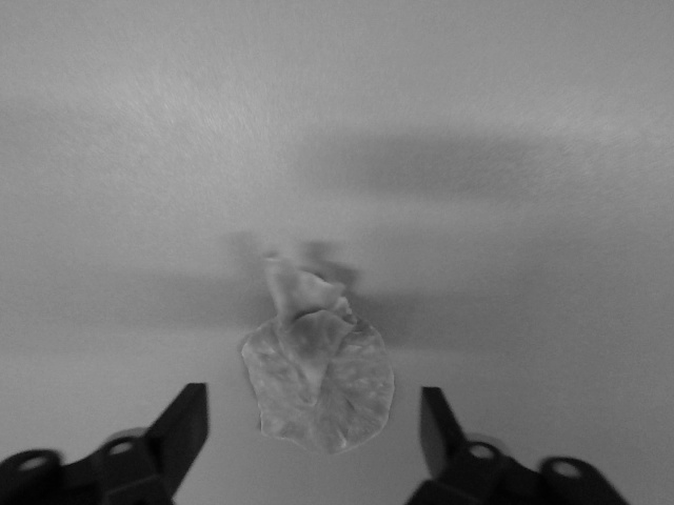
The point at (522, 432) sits 27 cm from the camera.
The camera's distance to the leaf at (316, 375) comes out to 25 cm.
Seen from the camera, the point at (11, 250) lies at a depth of 24 cm.
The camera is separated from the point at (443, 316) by 25 cm.
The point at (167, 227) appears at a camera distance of 23 cm.
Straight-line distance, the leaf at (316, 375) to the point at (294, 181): 11 cm.
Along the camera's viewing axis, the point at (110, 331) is 25 cm out.
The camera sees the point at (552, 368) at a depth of 26 cm.
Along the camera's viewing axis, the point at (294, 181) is 23 cm out.
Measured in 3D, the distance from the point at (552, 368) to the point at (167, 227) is 25 cm.
